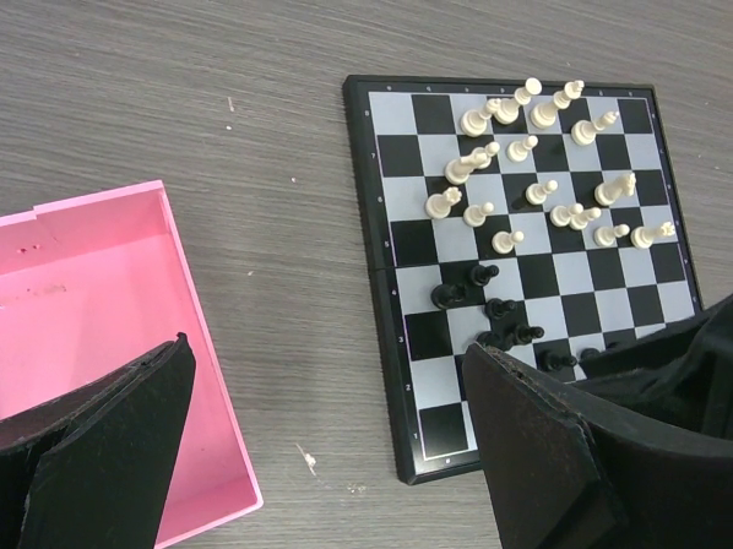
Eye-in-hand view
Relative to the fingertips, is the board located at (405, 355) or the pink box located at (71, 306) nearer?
board
